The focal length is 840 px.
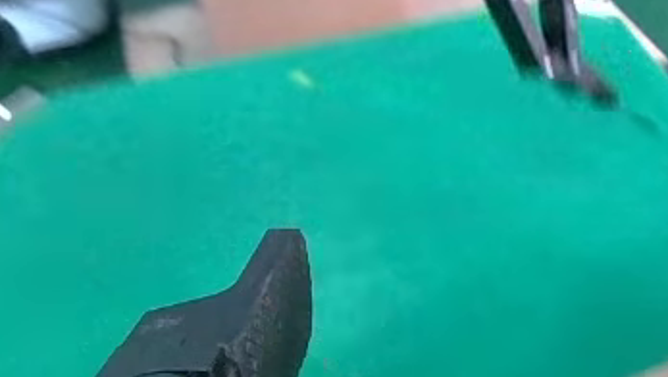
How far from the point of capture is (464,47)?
30.91 inches

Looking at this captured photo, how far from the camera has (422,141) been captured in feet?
2.25

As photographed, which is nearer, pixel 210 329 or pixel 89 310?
pixel 210 329

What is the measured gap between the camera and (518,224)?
60.3 centimetres

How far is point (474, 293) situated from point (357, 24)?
112.9 centimetres

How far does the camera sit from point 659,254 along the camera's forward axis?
559 mm

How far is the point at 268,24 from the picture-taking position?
161.1 cm

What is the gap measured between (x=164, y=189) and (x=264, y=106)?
4.66 inches

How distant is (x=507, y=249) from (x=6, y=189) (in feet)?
1.24

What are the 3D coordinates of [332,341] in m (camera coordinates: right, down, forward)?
(0.001, 0.097, 0.545)

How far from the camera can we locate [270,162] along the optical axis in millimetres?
685

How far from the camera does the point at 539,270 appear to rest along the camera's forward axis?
0.57 meters

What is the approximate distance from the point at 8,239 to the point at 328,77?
280 millimetres

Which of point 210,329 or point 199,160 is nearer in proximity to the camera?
point 210,329

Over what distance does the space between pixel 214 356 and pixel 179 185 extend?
0.57 m

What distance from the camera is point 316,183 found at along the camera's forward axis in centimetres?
66.1

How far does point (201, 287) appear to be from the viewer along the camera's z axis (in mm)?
593

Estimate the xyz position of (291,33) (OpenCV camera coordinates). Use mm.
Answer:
(-70, -288, 1633)

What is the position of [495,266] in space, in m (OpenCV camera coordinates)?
(0.112, 0.054, 0.575)

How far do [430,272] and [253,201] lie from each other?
0.15 meters

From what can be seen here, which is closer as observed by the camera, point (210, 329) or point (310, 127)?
point (210, 329)
